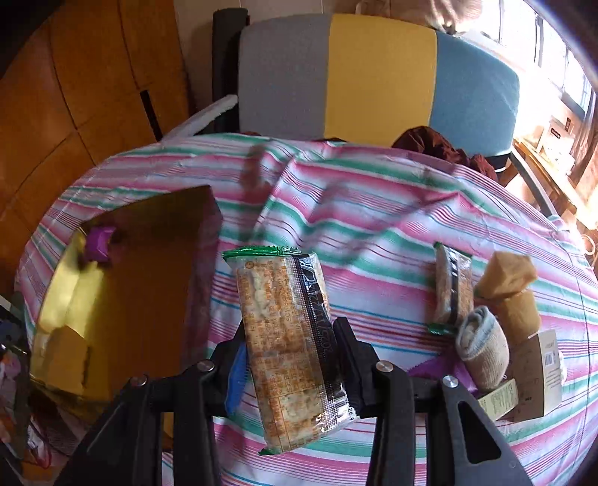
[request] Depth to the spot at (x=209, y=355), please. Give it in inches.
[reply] 7.5 inches
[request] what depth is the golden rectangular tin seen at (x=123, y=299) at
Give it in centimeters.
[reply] 23.0 centimeters
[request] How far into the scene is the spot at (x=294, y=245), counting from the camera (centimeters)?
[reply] 26.2 centimeters
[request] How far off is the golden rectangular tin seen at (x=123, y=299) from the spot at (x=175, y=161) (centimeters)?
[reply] 31.2 centimeters
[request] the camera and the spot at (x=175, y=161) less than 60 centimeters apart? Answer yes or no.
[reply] Yes
